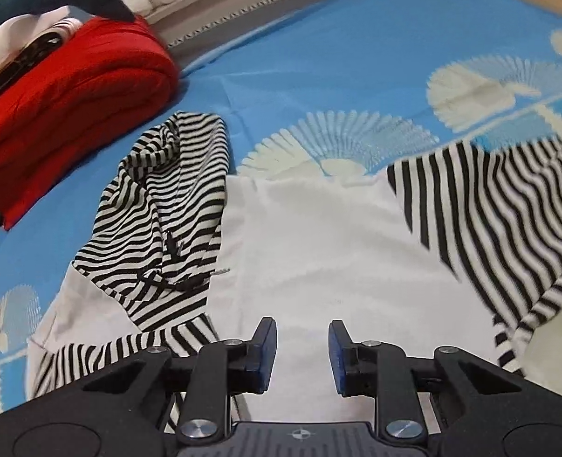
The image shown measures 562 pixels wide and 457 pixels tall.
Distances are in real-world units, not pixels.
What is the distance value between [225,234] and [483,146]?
32.1cm

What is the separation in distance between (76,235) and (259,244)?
375 millimetres

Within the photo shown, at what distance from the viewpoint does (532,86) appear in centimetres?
38.1

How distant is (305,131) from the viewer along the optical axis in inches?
18.61

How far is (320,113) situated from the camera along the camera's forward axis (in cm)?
48.7

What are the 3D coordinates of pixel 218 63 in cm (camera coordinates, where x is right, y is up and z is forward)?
(-15.5, 39.8, 76.5)

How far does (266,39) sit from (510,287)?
762mm

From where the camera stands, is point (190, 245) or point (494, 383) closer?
point (494, 383)

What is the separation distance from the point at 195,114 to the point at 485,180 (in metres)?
0.457

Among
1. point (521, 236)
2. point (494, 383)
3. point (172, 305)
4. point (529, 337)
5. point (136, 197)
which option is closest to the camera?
point (494, 383)

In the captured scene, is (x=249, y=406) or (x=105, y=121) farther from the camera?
(x=105, y=121)

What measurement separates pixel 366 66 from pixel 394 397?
57.4 cm

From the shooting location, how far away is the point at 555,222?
0.261 m

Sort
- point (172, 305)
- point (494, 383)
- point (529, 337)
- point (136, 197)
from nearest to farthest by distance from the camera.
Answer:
point (494, 383) → point (529, 337) → point (172, 305) → point (136, 197)

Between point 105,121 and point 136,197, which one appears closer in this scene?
point 136,197

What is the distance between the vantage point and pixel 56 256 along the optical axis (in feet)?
1.721

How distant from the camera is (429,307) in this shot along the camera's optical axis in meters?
0.268

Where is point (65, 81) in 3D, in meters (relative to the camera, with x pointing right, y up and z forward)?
(-0.433, 0.297, 0.555)

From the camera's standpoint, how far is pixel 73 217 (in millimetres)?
576

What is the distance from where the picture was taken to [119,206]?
0.499 m

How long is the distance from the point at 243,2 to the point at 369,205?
998mm

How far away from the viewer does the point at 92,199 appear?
1.931ft

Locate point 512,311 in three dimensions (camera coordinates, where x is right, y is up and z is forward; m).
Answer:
(0.189, -0.066, 0.234)
